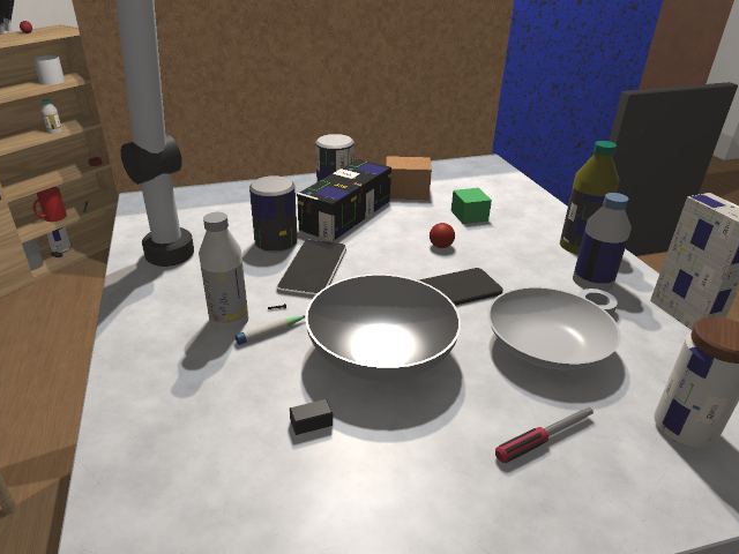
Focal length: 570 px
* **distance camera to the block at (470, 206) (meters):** 1.032
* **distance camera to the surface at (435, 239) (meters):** 0.949
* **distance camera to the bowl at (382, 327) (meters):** 0.776
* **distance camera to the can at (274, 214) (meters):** 0.904
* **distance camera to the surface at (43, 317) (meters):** 1.908
